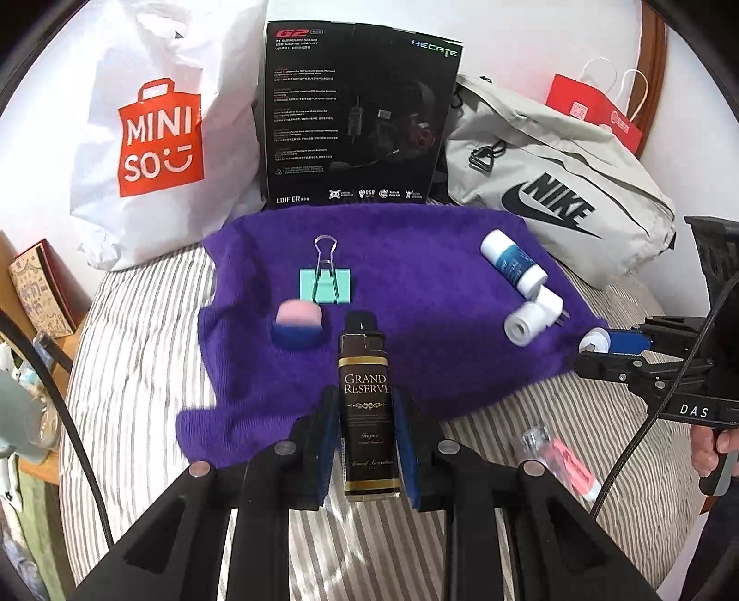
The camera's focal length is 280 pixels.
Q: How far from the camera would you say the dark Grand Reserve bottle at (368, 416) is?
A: approx. 4.5 inches
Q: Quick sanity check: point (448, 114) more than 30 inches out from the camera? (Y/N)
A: N
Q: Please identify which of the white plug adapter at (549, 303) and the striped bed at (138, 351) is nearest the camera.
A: the striped bed
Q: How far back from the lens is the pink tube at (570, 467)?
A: approx. 6.0 inches
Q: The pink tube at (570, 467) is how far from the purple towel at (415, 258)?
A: approx. 9.5 inches
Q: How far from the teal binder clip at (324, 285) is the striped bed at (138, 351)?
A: approx. 7.0 inches
